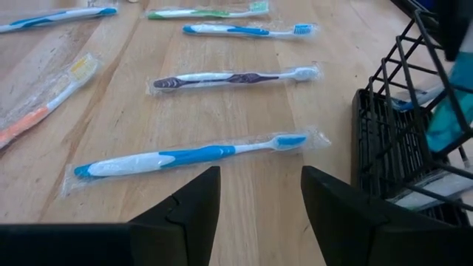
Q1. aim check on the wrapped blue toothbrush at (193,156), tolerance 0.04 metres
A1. no

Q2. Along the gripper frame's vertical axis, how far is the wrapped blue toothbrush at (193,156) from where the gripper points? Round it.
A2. 0.03 metres down

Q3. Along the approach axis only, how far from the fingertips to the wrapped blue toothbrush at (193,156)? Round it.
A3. 0.08 metres

